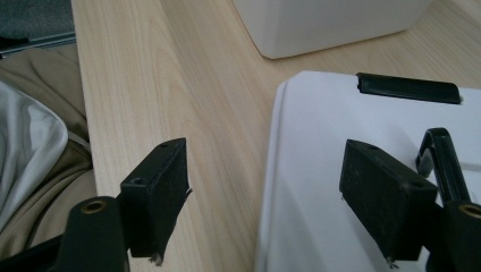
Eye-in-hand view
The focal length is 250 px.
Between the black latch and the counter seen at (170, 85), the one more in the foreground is the black latch.
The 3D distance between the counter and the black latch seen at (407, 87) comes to 17.6 centimeters.
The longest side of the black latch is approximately 6.6 centimeters.
